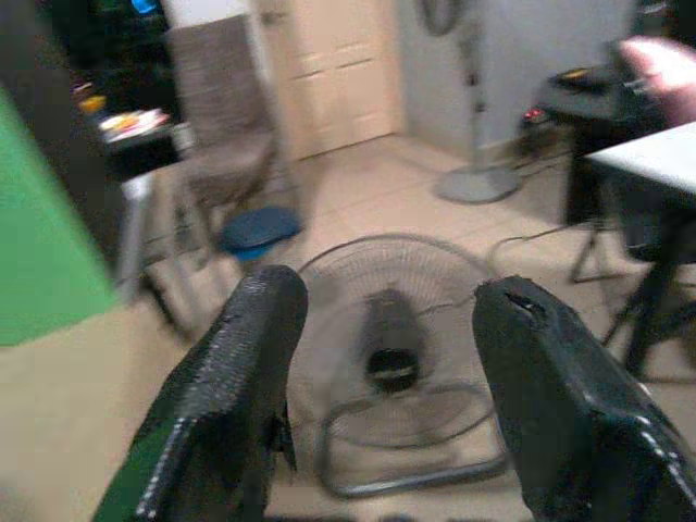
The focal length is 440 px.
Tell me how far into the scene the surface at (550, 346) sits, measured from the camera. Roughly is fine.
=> Somewhere near 7 centimeters.
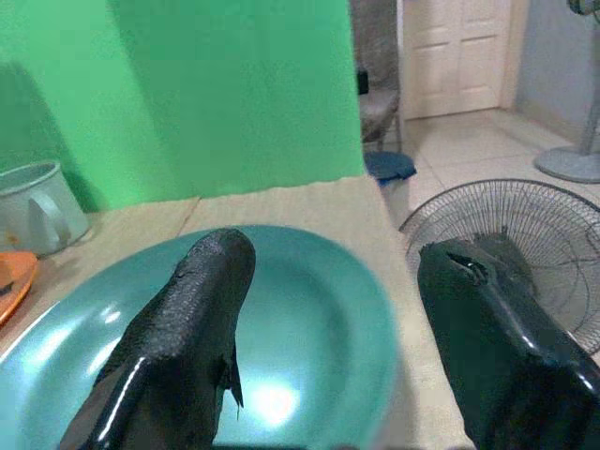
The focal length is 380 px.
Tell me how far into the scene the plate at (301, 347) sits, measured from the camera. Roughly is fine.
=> Somewhere near 23 centimeters.
